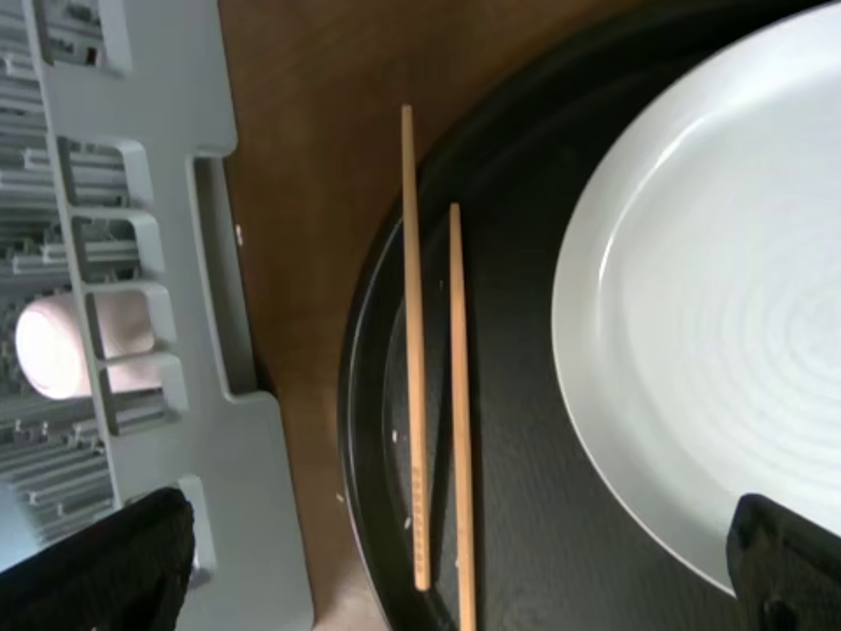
<question>With respect to the gripper, is the plate @ (x=787, y=298) located on the left or on the right? Answer in a sentence.</question>
<answer>From the hand's current position, the plate @ (x=787, y=298) is to the right.</answer>
<question>Along the approach vector, what's the offset from the TCP to the plate @ (x=787, y=298)? Answer in centimeters. Answer in a sentence.</question>
<answer>Depth-wise, along the approach, the plate @ (x=787, y=298) lies in front of the fingers by 10.1 centimeters.</answer>
